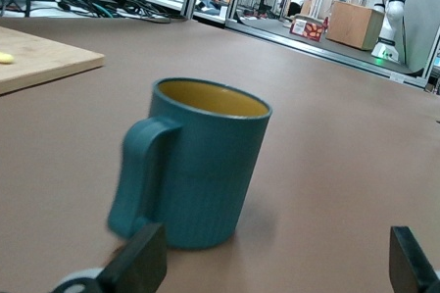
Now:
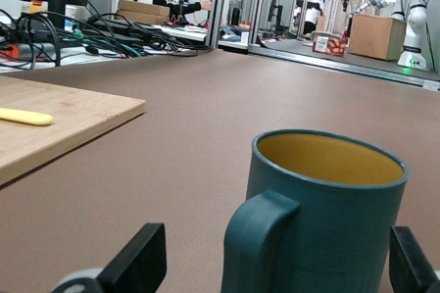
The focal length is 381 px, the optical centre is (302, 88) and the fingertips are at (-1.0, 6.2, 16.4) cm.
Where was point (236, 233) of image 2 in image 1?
[131, 140]
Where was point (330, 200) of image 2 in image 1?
[205, 124]
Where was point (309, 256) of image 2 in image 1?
[187, 164]
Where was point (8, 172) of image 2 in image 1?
out of view
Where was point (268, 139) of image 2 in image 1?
[169, 82]
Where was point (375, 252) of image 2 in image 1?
[239, 165]
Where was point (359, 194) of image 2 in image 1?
[227, 122]
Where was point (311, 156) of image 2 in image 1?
[199, 96]
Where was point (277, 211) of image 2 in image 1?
[163, 128]
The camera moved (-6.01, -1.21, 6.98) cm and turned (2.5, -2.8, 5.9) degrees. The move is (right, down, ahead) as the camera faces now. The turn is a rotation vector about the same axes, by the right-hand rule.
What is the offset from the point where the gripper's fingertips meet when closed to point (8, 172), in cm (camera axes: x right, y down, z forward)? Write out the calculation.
Match in image 1: out of view, so can't triangulate
Depth ≈ 28.7 cm
Right of the camera ≈ -22.5 cm
Down from the camera ≈ 6.4 cm
Offset = (right, down, depth) − fingertips = (-22.5, 6.4, 28.7) − (-1.0, 6.2, 16.4) = (-21.5, 0.2, 12.3) cm
Is that point where the fingertips would close? no
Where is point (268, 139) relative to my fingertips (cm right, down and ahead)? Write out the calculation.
Match in image 1: (169, 82)
Lens distortion: small
With the camera's turn undone = (169, 82) rotated by (-2.5, 2.8, -5.9) degrees = (190, 111)
Disparity in x = 190 − 268 = -78 px
Pixels from centre = 190 − 302 = -112 px
Depth = (focal length × move right − pixels from centre × move ahead) / disparity = (381 × (-6.01) − (-112) × 6.98) / (-78) = (-2289.81 − (-781.76)) / (-78) = -1508.05 / (-78) = 19.3 cm
Right of the camera = (x − centre x) × depth / focal length = (268 − 302) × 19.3 / 381 = -1.7 cm
Down from the camera = (y − centre y) × depth / focal length = (139 − 88) × 19.3 / 381 = 2.6 cm
Offset = (right, down, depth) − fingertips = (-1.7, 2.6, 19.3) − (-1.0, 6.2, 16.4) = (-0.7, -3.6, 2.9) cm
Is that point where the fingertips would close? no
